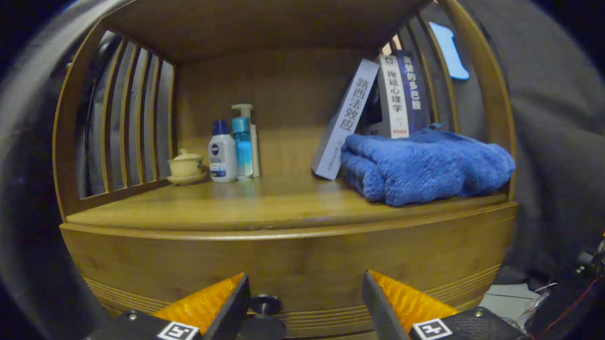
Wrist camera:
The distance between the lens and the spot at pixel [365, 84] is 0.34 metres.
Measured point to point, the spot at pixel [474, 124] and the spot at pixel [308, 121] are 0.62 metres apart.
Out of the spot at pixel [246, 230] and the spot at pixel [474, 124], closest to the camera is the spot at pixel [246, 230].
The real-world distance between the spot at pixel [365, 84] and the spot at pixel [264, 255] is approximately 0.34 metres.
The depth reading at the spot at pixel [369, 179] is 0.18 metres.
